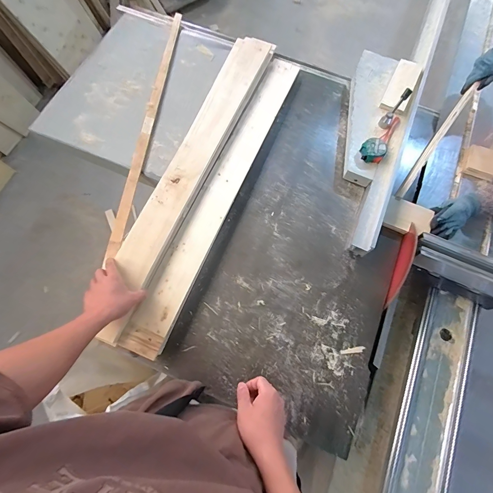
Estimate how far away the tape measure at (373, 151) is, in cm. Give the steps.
Edge pixels: (358, 150), (387, 150)
True size across the line of sight: about 7.7 cm
Size in the image = 387 - 358 = 29 px
Focal length: about 300 px
Distance = focal length * true size / size in the image = 300 * 7.7 / 29 = 79.7 cm
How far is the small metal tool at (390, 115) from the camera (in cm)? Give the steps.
Edge pixels: (409, 88), (380, 128)
True size across the line of sight: about 13.7 cm
Size in the image = sqrt((409 - 380)^2 + (128 - 88)^2) = 49 px
Distance = focal length * true size / size in the image = 300 * 13.7 / 49 = 83.9 cm
